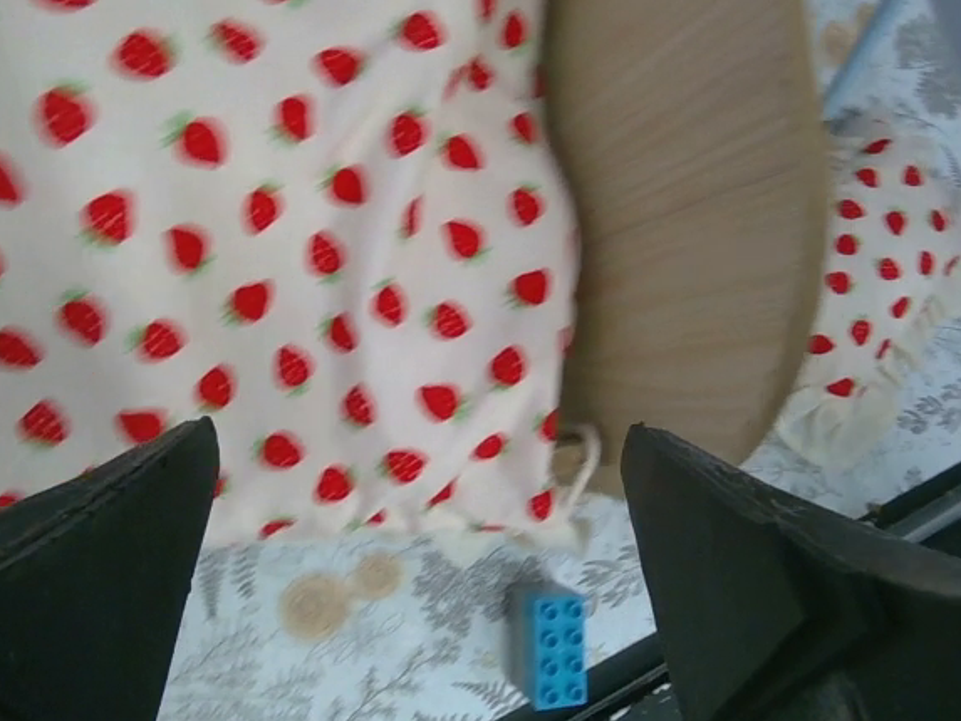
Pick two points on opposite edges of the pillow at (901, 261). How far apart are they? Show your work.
Physical size ≈ 24.3 cm
Edges: (861, 457), (927, 142)
Size in pixels = √((927 − 861)² + (457 − 142)²) = 322 px
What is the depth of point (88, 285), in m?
0.24
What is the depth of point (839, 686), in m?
0.07
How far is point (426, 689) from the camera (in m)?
0.44
